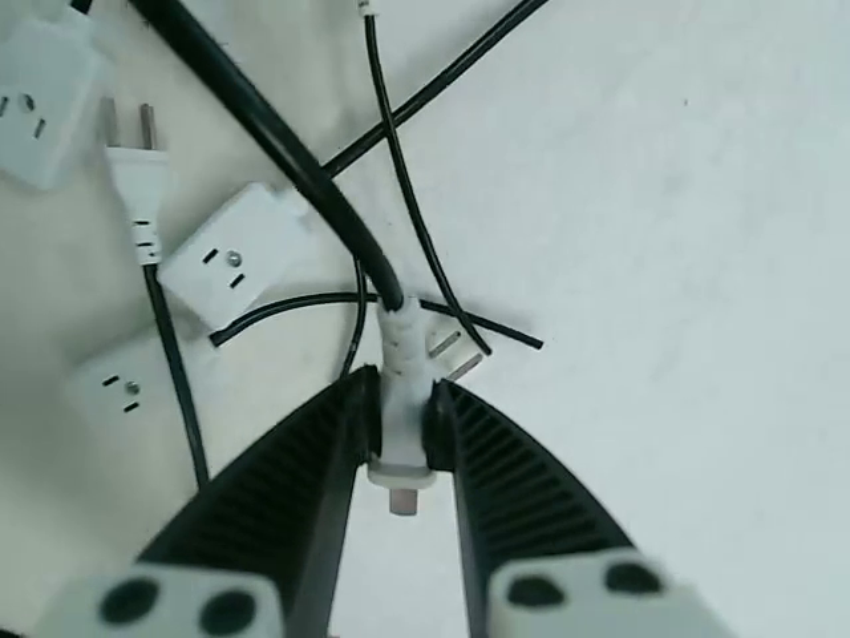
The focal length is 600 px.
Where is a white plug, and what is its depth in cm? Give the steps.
Position in the image: (241, 253)
Endpoints: (210, 218), (272, 283)
Size in pixels = sqrt((272 - 210)**2 + (283 - 218)**2) = 90 px
Actual size ~ 2.9 cm
Distance = focal length * actual size / size in pixels = 600 * 2.9 / 90 = 19.3 cm
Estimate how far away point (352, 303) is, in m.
0.228
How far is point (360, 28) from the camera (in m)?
0.200
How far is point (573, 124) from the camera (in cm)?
21.3
